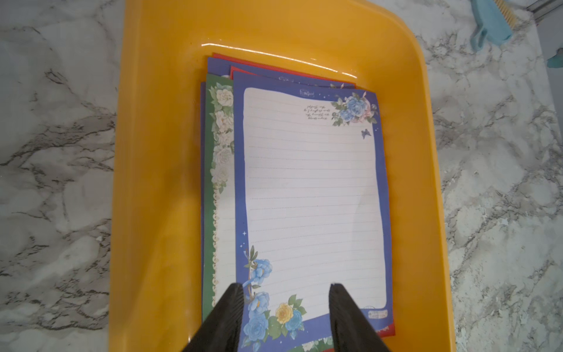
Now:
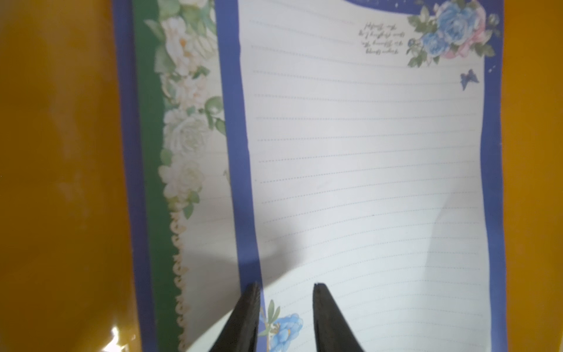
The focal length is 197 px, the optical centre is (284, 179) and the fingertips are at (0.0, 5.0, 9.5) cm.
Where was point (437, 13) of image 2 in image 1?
[346, 101]
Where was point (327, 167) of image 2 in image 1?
[287, 174]
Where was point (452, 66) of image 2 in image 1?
[357, 127]
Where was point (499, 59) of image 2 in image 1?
[379, 125]
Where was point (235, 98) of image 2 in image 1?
[242, 139]
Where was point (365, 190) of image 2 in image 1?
[311, 190]
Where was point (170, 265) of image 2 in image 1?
[212, 214]
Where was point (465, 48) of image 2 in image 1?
[362, 118]
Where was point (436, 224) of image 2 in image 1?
[356, 214]
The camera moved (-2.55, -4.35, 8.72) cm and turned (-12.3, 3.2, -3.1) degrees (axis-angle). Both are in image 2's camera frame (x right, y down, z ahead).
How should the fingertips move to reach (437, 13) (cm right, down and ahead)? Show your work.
Match in image 1: (346, 101)
Lens distortion: small
Corrected for the turn = (346, 101) rotated by (12.3, -3.2, 3.1) degrees = (346, 52)
Parallax in x = 346 - 437 = -91 px
Pixels from centre = 346 - 284 = 62 px
Depth = (focal length * move right - pixels from centre * move ahead) / parallax = (197 * (-2.55) - 62 * 8.72) / (-91) = (-502.35 - 540.64) / (-91) = -1042.99 / (-91) = 11.5 cm
Right of the camera: about 9.0 cm
Down from the camera: about -9.1 cm
From the fingertips = (right, down, depth) - fingertips = (9.0, -9.1, 11.5) - (0.0, 5.0, 9.5) = (9.0, -14.1, 2.0) cm
Between the fingers? no
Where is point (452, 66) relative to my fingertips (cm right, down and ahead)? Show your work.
Match in image 1: (357, 127)
Lens distortion: small
Corrected for the turn = (357, 127) rotated by (12.3, -3.2, 3.1) degrees = (354, 84)
Parallax in x = 354 - 452 = -98 px
Pixels from centre = 354 - 284 = 70 px
Depth = (focal length * move right - pixels from centre * move ahead) / parallax = (197 * (-2.55) - 70 * 8.72) / (-98) = (-502.35 - 610.4) / (-98) = -1112.75 / (-98) = 11.4 cm
Right of the camera: about 9.8 cm
Down from the camera: about -6.2 cm
From the fingertips = (right, down, depth) - fingertips = (9.8, -6.2, 11.4) - (0.0, 5.0, 9.5) = (9.8, -11.2, 1.9) cm
Between the fingers? no
